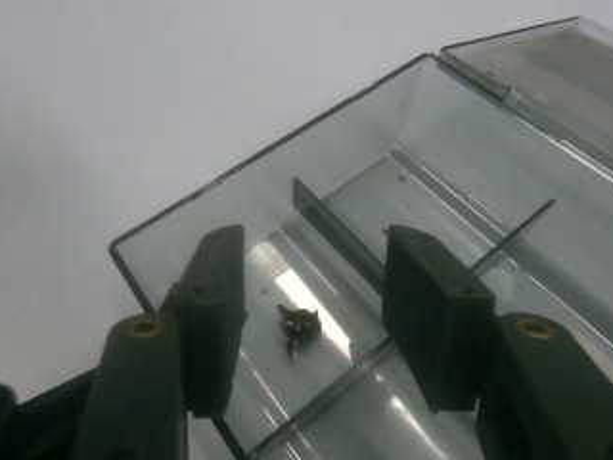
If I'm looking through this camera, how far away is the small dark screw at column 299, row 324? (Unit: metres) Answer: Approx. 0.141 metres
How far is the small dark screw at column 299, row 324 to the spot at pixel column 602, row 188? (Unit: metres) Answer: Approx. 0.106 metres
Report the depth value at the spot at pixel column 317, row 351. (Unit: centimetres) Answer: Approx. 13.9 centimetres
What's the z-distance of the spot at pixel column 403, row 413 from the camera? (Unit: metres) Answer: Approx. 0.129 metres
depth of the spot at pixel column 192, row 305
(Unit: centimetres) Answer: Approx. 7.0 centimetres
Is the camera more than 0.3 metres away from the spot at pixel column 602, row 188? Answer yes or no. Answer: No
